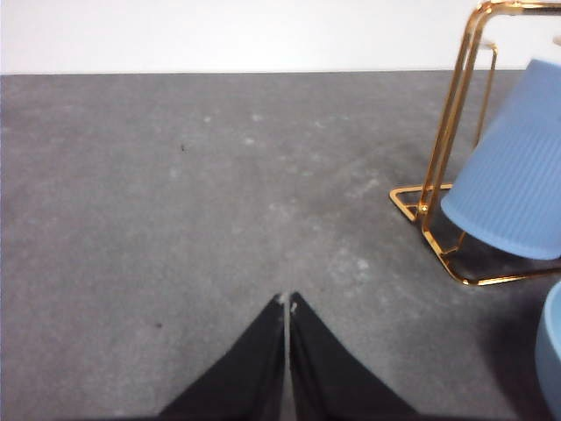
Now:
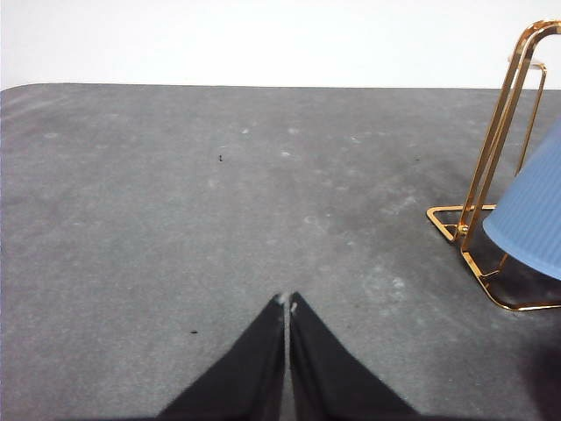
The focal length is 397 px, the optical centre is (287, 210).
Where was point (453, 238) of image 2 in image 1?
[414, 218]
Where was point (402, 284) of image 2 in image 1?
[367, 265]
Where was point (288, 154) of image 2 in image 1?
[253, 141]
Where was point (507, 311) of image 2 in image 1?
[466, 287]
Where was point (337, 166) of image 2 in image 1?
[302, 151]
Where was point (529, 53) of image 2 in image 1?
[478, 33]
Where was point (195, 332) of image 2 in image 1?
[159, 325]
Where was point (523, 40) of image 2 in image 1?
[473, 20]
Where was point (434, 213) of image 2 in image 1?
[396, 195]
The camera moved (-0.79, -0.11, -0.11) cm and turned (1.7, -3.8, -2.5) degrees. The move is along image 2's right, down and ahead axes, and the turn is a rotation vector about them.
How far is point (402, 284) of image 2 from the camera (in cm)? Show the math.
In image 1: (367, 265)
Lens distortion: small
Without the rotation = (367, 265) rotated by (-1.7, 3.8, 2.5) degrees = (392, 282)
Parallax in x = 392 - 402 = -10 px
Pixels from centre = 392 - 287 = 105 px
Depth = (focal length · move right - pixels from centre · move ahead) / parallax = (397 · (-0.79) - 105 · (-0.11)) / (-10) = (-313.63 - (-11.55)) / (-10) = -302.08 / (-10) = 30.2 cm
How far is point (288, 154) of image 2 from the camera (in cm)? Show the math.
In image 1: (253, 141)
Lens distortion: small
Without the rotation = (253, 141) rotated by (-1.7, 3.8, 2.5) degrees = (282, 152)
Parallax in x = 282 - 288 = -6 px, too small to triangulate
Depth ≈ 48.7 cm
